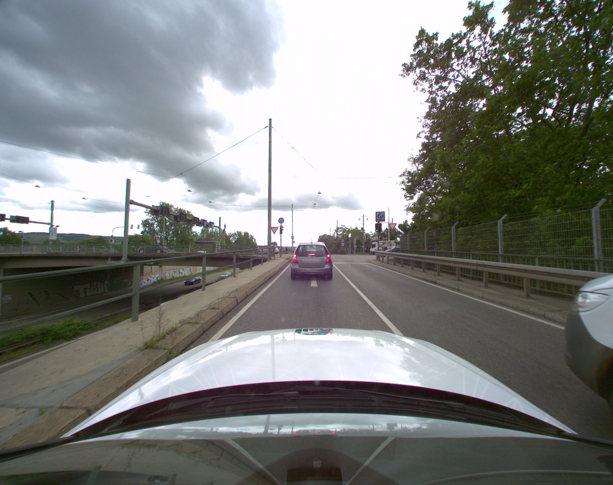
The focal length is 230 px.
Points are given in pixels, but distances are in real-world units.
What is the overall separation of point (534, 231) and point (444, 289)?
3579 mm

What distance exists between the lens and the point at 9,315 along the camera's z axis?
25.6 m

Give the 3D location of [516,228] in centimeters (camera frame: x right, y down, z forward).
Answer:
(764, -46, 850)

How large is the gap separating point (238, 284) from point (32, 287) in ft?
123

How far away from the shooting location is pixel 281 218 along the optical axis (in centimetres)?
2264

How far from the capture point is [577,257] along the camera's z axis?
5.09 metres

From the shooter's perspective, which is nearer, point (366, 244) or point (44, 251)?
point (44, 251)

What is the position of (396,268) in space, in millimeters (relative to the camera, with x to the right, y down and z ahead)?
(4820, 1540, 12977)

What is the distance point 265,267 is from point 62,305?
3650cm

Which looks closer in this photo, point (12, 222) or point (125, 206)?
point (125, 206)

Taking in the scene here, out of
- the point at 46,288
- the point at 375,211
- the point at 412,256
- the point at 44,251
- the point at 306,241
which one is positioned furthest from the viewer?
the point at 46,288

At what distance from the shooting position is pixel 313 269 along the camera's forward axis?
905 cm

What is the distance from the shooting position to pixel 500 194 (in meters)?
8.65

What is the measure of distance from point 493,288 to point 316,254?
5962 millimetres

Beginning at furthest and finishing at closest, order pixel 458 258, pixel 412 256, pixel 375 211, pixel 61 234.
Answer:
pixel 61 234
pixel 375 211
pixel 412 256
pixel 458 258

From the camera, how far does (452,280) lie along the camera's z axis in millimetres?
8184

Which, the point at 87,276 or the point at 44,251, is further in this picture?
the point at 87,276

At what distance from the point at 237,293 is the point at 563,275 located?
7388mm

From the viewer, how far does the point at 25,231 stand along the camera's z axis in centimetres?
4523

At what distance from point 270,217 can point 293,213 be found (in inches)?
1392

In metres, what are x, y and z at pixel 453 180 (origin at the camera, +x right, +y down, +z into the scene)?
(6.82, -2.89, 11.00)

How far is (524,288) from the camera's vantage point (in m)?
5.73

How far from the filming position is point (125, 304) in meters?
30.6
